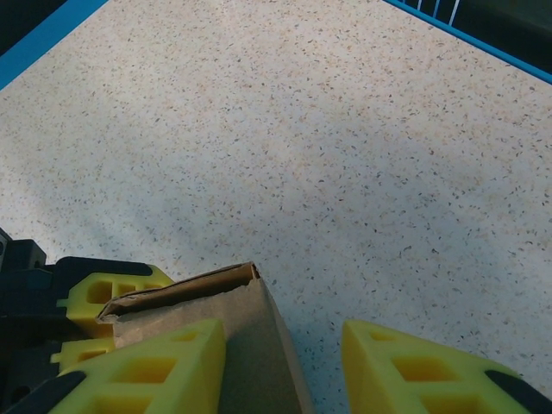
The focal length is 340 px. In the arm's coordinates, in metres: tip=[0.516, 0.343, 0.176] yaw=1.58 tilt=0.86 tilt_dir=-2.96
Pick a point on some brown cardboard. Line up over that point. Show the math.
Brown cardboard: at (263, 381)
Where the gripper would land: (283, 336)
Offset right in the image ≈ -0.005 m
Offset up in the image ≈ -0.012 m
Image right, in the arm's axes = (cos(yaw), sin(yaw)) = (cos(1.58), sin(1.58)) = (-0.009, 1.000)
Image up, in the arm's axes = (-sin(yaw), cos(yaw)) = (-1.000, -0.009)
Move = offset right × image right + offset up × image up = -0.005 × (-0.009, 1.000) + (-0.012) × (-1.000, -0.009) = (0.012, -0.005) m
Goal = tip + move = (0.516, 0.343) + (0.012, -0.005) = (0.528, 0.338) m
Length of the move = √(0.012² + (-0.005)²) = 0.013 m
Lined up to begin with (within 0.02 m)? 0.013 < 0.02, so yes
